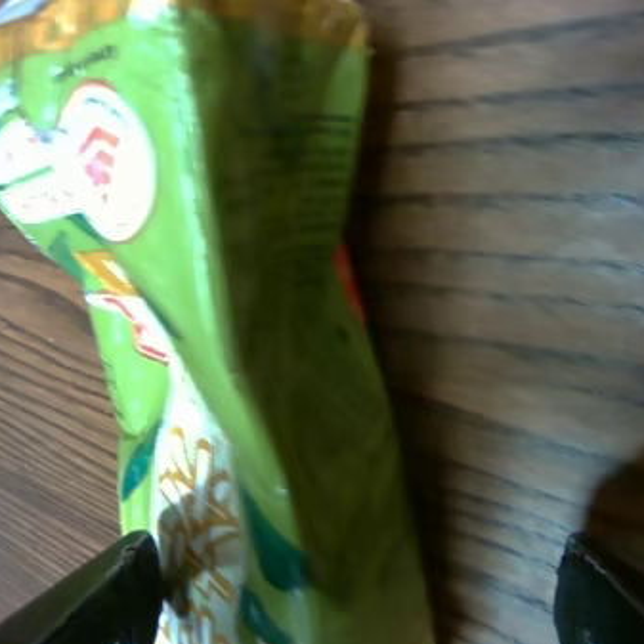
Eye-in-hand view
the packet at (146, 121) vertical offset from gripper line, gripper frame (millimetres; positive means down) = -66
the packet at (146, 121) lateral side vs the fingertips = left
the packet at (146, 121) camera range (millimetres) = 56
